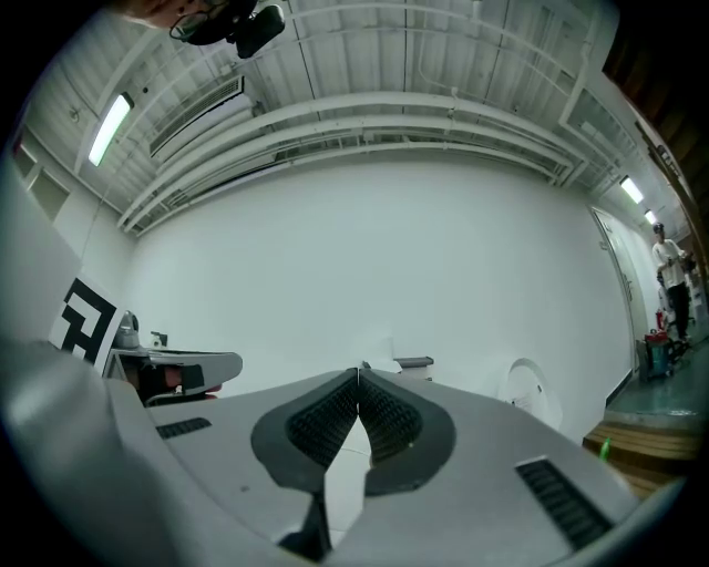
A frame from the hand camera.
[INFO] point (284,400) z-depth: 6 centimeters
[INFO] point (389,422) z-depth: 7 centimeters
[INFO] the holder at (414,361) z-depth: 67 centimeters
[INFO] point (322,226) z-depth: 102 centimeters
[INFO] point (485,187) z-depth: 104 centimeters
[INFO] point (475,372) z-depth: 65 centimeters
